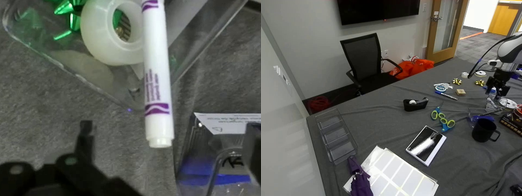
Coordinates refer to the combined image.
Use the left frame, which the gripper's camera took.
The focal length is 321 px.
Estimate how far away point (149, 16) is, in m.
0.194
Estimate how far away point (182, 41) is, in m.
0.257
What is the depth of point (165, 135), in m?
0.175
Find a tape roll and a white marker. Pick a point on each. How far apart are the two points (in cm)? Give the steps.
Tape roll: at (97, 32), depth ≈ 20.8 cm
White marker: at (156, 60), depth ≈ 18.5 cm
Offset in the image plane ≈ 4.1 cm
Depth offset = 20.8 − 18.5 = 2.3 cm
Distance = √(offset in the image plane² + depth offset²) = √(4.1² + 2.3²) = 4.7 cm
